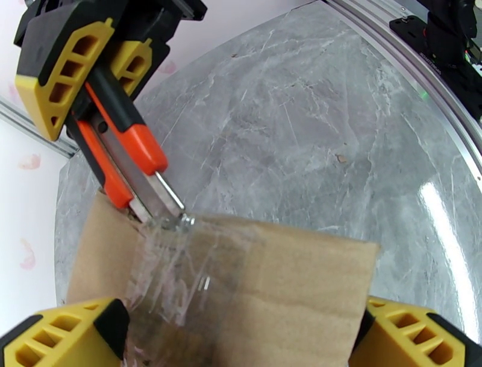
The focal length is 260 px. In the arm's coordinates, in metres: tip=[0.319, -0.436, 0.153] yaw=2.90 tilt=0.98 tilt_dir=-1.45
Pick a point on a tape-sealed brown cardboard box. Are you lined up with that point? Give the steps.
Tape-sealed brown cardboard box: at (283, 290)
Going straight down, the gripper lands at: (241, 314)
Error right in the picture: about 0.023 m
Error up in the picture: about 0.009 m
Picture right, in the arm's axes = (cos(yaw), sin(yaw)) = (cos(2.90), sin(2.90)) = (-0.971, 0.239)
Picture up, in the arm's axes = (-sin(yaw), cos(yaw)) = (-0.239, -0.971)
Move = error right * picture right + error up * picture up = 0.023 * (-0.971, 0.239) + 0.009 * (-0.239, -0.971) = (-0.024, -0.003) m
New position = tip + move = (0.319, -0.436) + (-0.024, -0.003) = (0.295, -0.439) m
Length of the move = sqrt((-0.024)^2 + (-0.003)^2) = 0.024 m
Lined up (within 0.02 m)? 0.024 >= 0.02, so no
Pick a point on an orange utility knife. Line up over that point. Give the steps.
Orange utility knife: at (137, 145)
Going straight down, the gripper lands at: (241, 314)
Error right in the picture: about -0.023 m
Error up in the picture: about 0.060 m
Picture right, in the arm's axes = (cos(yaw), sin(yaw)) = (cos(2.90), sin(2.90)) = (-0.971, 0.239)
Picture up, in the arm's axes = (-sin(yaw), cos(yaw)) = (-0.239, -0.971)
Move = error right * picture right + error up * picture up = -0.023 * (-0.971, 0.239) + 0.060 * (-0.239, -0.971) = (0.008, -0.064) m
New position = tip + move = (0.319, -0.436) + (0.008, -0.064) = (0.327, -0.500) m
Length of the move = sqrt(0.008^2 + (-0.064)^2) = 0.064 m
Lined up before the move (within 0.02 m)? 0.064 >= 0.02, so no
